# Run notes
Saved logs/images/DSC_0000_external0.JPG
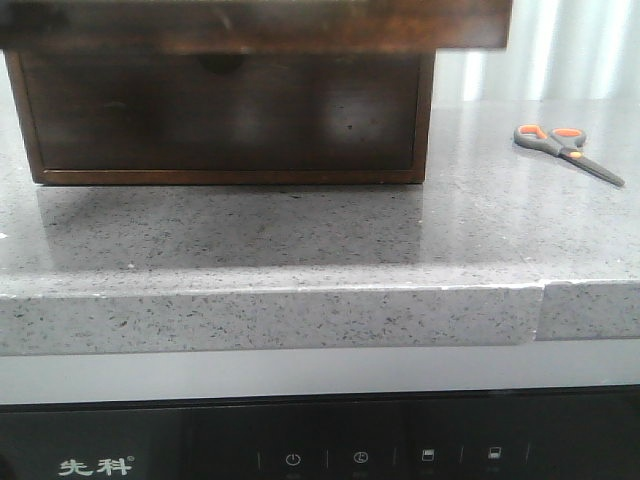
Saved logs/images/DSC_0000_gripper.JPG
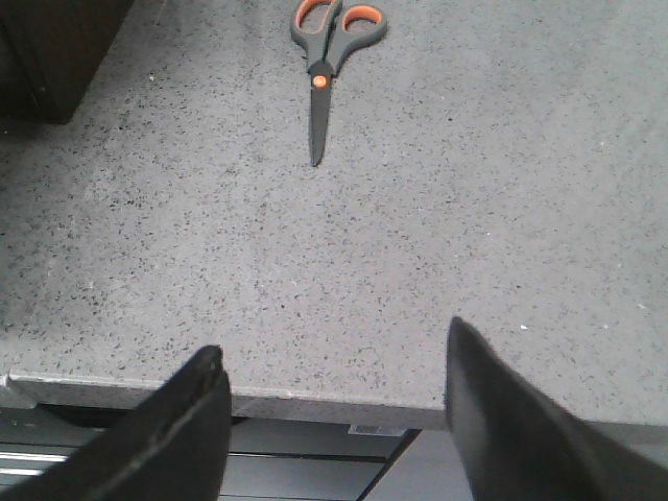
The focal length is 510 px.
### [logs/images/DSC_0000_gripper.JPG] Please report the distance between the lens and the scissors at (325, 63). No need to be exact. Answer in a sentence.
It's 0.40 m away.

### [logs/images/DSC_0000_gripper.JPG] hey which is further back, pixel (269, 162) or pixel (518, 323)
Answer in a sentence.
That's pixel (269, 162).

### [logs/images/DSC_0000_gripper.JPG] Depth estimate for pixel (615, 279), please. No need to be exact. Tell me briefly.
Maybe 0.32 m.

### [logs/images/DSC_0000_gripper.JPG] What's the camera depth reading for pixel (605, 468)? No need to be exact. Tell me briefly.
0.07 m, roughly.

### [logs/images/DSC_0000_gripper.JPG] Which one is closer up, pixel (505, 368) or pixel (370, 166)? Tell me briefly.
Pixel (505, 368), I think.

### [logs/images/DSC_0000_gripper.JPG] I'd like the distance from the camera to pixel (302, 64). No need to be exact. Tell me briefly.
Approximately 0.40 m.

